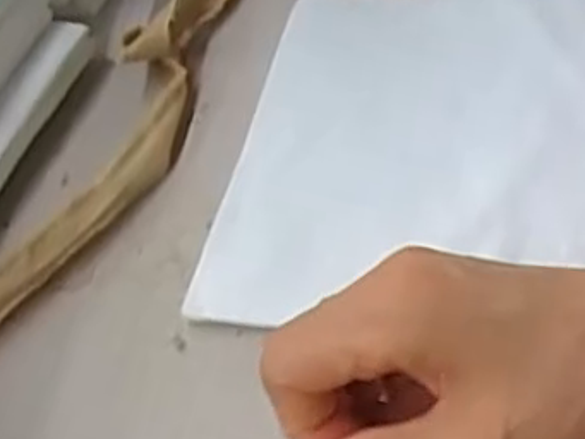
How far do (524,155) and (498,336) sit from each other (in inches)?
6.30

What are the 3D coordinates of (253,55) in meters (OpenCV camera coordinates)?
(-0.019, -0.079, 0.480)

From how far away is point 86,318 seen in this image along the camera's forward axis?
41.6cm

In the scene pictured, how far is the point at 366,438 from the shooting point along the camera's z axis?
27.9cm

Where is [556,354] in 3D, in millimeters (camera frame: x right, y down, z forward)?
(69, 36, 256)

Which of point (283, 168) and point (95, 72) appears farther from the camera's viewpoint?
point (95, 72)

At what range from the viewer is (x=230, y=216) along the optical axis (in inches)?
15.96

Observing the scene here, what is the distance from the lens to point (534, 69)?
16.61 inches

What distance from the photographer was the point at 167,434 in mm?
373

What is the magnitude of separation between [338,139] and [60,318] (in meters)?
0.130

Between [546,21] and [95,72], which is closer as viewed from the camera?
[546,21]

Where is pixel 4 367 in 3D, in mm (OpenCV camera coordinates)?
(-107, 55, 413)

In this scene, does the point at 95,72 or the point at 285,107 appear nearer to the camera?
the point at 285,107

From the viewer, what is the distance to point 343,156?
41.4 centimetres

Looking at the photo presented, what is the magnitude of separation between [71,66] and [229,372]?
181mm

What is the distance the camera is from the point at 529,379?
0.256 meters

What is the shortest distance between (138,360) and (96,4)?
0.697 feet

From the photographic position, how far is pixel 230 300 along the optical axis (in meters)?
0.392

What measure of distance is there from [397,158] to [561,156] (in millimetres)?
69

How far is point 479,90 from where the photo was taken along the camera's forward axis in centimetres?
42.2
